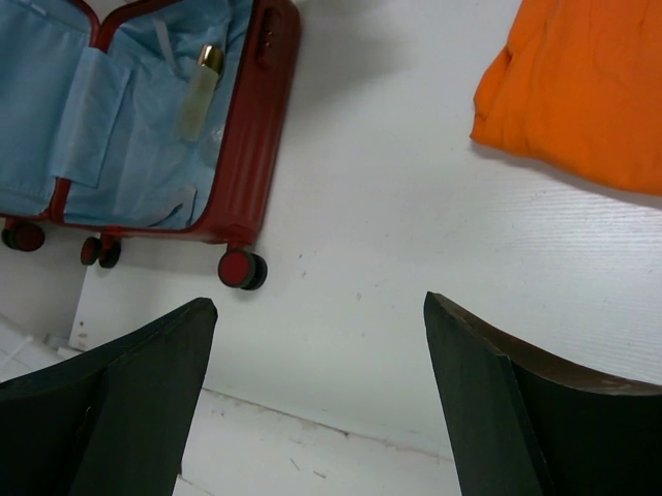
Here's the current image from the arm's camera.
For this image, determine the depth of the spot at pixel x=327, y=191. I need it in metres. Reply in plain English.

Relative to the camera, the spot at pixel x=327, y=191 sits at a depth of 0.569 m.

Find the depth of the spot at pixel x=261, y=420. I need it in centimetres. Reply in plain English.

Seen from the camera, the spot at pixel x=261, y=420 lies at a depth of 53.9 cm.

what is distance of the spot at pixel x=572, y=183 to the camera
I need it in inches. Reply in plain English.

The spot at pixel x=572, y=183 sits 16.4 in from the camera.

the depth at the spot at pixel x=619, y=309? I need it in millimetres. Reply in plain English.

The spot at pixel x=619, y=309 is at a depth of 374 mm.

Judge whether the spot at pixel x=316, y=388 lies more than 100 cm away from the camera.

No.

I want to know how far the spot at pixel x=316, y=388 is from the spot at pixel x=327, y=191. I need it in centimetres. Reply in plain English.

The direct distance between the spot at pixel x=316, y=388 and the spot at pixel x=327, y=191 works out to 26.1 cm.

